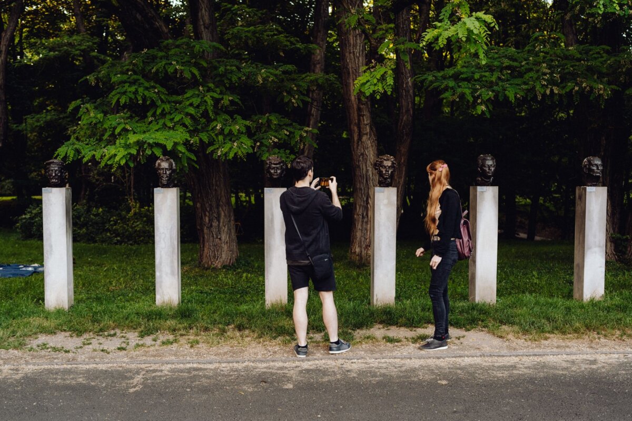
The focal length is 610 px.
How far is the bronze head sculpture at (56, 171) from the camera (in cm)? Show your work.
Opposite edges: (56, 159), (56, 187)
Real size ≈ 37.2 cm
Size in the image = 187 - 159 = 28 px
Depth = focal length · real size / size in the image = 610 · 37.2 / 28 = 810.4 cm
